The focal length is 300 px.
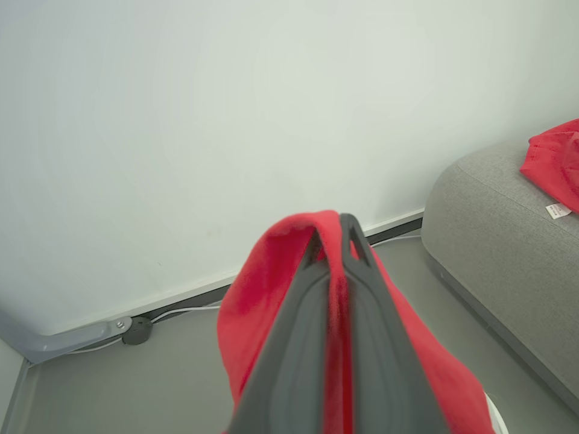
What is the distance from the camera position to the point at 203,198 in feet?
1.87

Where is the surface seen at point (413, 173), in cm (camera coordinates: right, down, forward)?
(31.3, -10.9, 70.8)

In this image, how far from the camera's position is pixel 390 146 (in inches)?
25.11

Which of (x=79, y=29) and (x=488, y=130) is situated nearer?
(x=79, y=29)

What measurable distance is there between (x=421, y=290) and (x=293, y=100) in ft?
1.64

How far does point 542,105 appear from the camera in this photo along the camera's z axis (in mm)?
712

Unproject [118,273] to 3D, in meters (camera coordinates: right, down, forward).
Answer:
(-0.325, 0.109, 0.601)

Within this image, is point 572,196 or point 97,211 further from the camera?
point 97,211

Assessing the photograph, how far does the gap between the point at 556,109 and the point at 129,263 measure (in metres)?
1.16

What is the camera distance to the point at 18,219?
486 millimetres

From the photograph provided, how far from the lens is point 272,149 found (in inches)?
21.94

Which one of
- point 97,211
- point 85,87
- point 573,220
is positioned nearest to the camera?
point 573,220

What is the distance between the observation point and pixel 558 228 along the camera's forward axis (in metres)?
0.36

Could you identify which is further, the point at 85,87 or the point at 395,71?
the point at 395,71

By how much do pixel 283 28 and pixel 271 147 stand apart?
7.78 inches

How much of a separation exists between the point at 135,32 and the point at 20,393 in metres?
0.63

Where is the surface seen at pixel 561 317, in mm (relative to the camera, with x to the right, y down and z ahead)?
(372, 141, 353)

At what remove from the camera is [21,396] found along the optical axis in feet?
1.78

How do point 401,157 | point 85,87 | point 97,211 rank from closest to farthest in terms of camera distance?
1. point 85,87
2. point 97,211
3. point 401,157

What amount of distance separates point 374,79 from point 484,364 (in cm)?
57.4

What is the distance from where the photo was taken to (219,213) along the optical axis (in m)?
0.60

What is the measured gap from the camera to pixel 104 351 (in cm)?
64.7

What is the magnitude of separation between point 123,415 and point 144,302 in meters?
0.20
